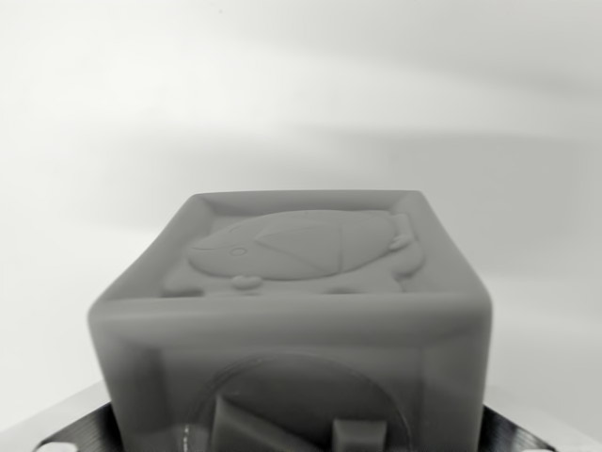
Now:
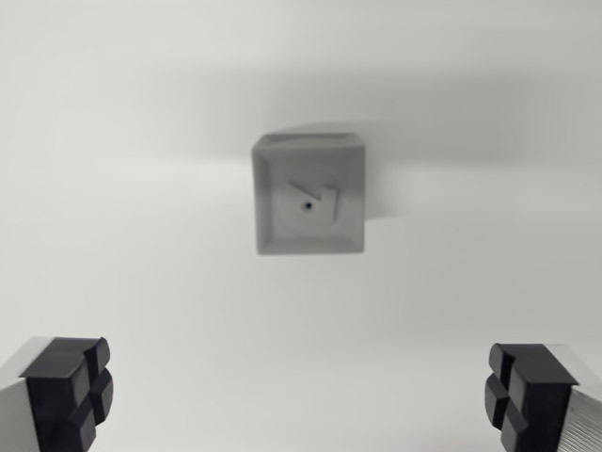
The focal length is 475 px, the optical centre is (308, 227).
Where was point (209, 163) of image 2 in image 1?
[132, 40]
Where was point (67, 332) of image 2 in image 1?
out of view
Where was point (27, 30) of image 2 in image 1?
out of view
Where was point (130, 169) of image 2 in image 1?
[14, 35]
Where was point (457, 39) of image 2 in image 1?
out of view
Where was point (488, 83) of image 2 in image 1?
out of view
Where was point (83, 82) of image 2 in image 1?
out of view
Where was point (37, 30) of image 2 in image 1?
out of view
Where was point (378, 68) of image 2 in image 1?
out of view
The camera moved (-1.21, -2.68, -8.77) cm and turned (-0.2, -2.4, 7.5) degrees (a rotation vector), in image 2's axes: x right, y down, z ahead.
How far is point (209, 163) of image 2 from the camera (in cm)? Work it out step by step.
In image 1: (132, 40)
Lens distortion: small
Corrected for the turn = (132, 40) rotated by (0.2, 2.4, -7.5) degrees = (132, 64)
Disparity in y = 64 - 163 = -99 px
Pixels from centre = 64 - 227 = -163 px
Depth = (focal length * move down - pixels from centre * move ahead) / disparity = (475 * (-2.68) - (-163) * (-8.77)) / (-99) = (-1273 - 1429.51) / (-99) = -2702.51 / (-99) = 27.3 cm
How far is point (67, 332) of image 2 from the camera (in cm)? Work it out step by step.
In image 1: out of view, so can't triangulate
Estimated depth ~ 31.0 cm
